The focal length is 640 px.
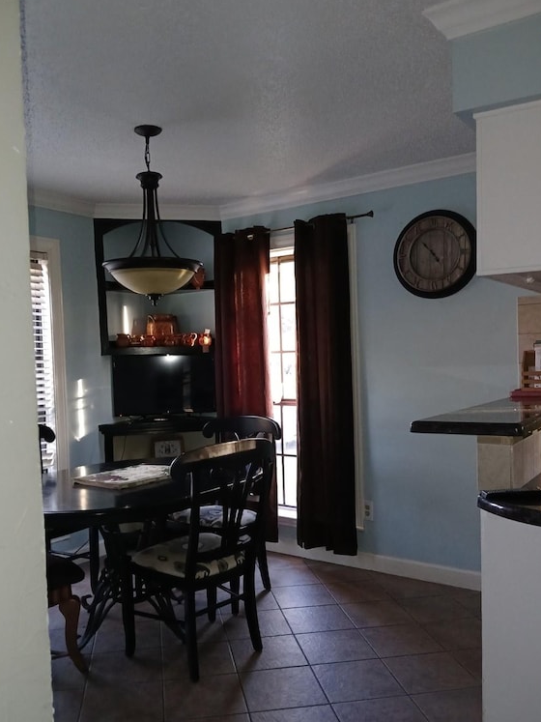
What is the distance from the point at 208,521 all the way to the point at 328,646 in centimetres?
87

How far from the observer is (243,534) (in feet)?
9.93

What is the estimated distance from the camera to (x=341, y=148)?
3408 mm

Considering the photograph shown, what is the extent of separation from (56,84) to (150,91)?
35cm

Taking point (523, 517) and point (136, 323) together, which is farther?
point (136, 323)

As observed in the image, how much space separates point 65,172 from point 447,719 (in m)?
3.25

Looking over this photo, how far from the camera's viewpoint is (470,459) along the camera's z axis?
3.68 m

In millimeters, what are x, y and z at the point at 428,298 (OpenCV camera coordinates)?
(931, -370, 3797)

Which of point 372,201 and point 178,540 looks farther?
point 372,201

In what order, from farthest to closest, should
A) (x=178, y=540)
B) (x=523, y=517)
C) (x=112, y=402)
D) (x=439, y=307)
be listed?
(x=112, y=402), (x=439, y=307), (x=178, y=540), (x=523, y=517)

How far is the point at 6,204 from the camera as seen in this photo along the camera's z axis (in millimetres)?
780

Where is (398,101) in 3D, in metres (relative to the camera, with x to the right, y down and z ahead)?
(0.55, -1.12, 2.78)

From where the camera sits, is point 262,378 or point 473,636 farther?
point 262,378

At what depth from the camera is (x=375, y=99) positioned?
2.75 m

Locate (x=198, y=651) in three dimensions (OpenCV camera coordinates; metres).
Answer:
(-0.34, 1.36, 2.94)

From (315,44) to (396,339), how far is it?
207 centimetres

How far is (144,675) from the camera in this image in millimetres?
2727

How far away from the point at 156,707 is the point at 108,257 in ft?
10.00

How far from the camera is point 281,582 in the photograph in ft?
12.7

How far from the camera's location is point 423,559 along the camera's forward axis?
3864mm

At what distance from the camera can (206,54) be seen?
2.24m

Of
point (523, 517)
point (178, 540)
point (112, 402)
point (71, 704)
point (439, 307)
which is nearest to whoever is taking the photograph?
point (523, 517)

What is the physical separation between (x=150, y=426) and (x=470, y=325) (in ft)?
7.16
